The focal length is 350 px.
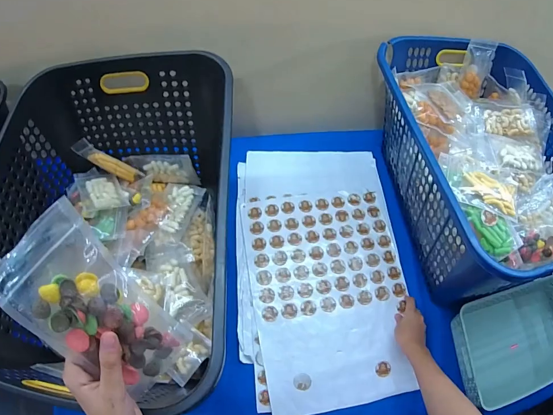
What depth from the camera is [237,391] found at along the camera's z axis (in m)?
0.588

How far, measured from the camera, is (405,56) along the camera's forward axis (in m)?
0.685

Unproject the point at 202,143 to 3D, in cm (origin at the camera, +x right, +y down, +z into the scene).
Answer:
(-15.6, -13.3, 71.0)

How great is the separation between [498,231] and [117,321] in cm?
57.7

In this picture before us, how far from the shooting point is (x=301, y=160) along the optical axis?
2.853 ft

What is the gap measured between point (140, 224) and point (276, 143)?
1.355 ft

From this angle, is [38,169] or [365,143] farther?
[365,143]

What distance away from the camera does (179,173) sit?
74.9 cm

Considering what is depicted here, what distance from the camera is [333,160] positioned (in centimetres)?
87.4

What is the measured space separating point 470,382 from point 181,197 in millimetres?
705

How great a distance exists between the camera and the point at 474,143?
2.026ft

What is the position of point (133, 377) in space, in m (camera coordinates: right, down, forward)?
(-0.122, 0.145, 0.253)

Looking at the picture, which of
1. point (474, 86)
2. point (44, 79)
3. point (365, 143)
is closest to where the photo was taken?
point (44, 79)

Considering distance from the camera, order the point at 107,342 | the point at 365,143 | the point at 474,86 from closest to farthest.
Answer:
1. the point at 107,342
2. the point at 474,86
3. the point at 365,143

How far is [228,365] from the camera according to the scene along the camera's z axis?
0.613m

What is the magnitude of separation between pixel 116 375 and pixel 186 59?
516 millimetres

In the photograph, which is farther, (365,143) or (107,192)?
(365,143)

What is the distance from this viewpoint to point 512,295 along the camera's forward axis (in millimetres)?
646

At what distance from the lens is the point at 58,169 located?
657 millimetres

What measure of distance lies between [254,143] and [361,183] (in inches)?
11.38

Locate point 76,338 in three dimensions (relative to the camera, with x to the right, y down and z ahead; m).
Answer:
(-0.155, 0.103, 0.225)

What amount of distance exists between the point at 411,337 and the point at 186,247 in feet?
1.497

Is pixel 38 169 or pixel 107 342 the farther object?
pixel 38 169
